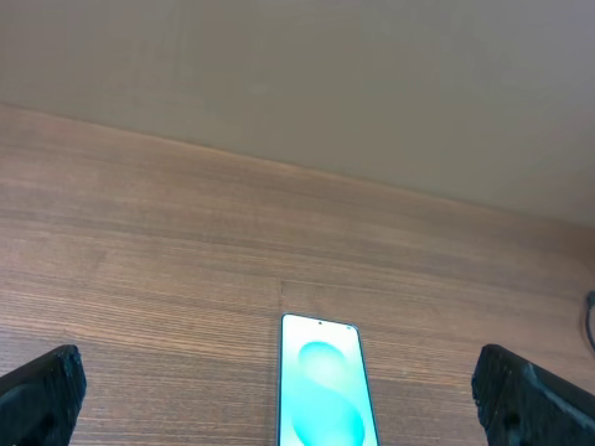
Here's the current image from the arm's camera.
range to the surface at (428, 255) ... 20.2 inches
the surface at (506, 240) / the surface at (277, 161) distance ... 14.6 inches
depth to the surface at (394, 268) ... 18.5 inches
